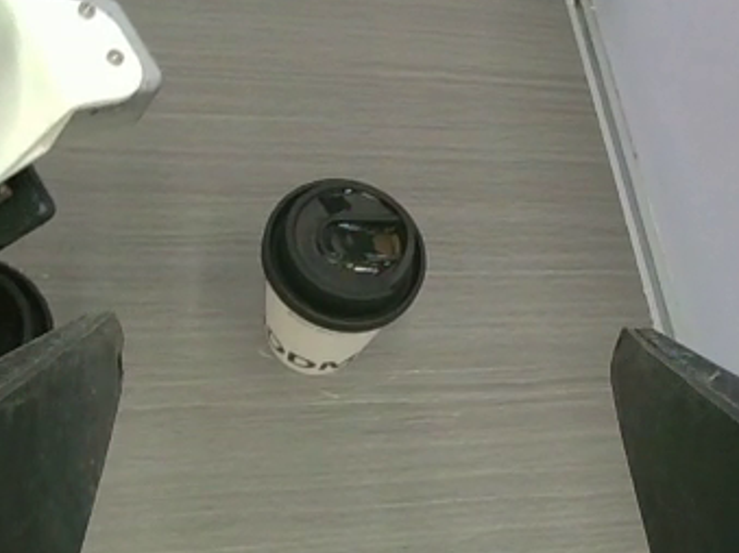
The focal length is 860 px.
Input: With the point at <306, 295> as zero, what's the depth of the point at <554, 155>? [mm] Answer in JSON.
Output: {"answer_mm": 231}
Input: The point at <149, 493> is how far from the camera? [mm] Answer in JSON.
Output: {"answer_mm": 486}
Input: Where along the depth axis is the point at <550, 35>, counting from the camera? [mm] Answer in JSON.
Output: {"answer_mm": 729}
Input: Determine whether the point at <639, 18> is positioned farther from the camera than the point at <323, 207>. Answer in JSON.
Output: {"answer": true}
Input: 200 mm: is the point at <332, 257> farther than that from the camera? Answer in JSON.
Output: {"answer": true}
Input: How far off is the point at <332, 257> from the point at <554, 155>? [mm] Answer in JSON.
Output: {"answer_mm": 294}
